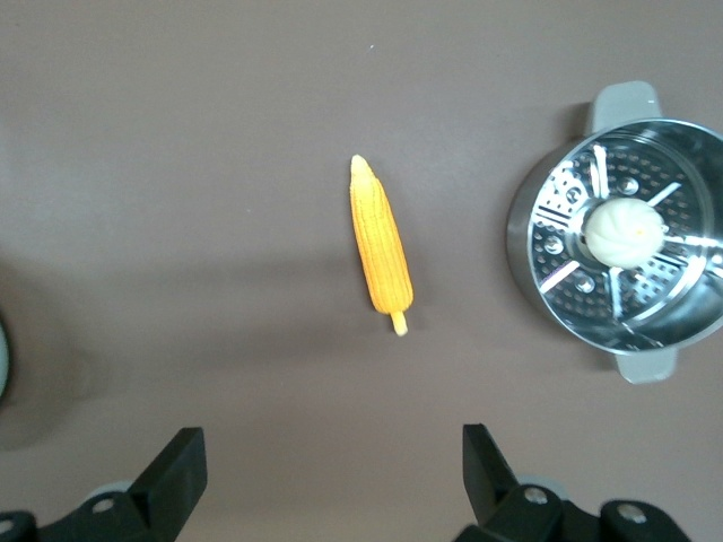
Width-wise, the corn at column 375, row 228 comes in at 2 inches.
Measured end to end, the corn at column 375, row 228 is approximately 8 inches.
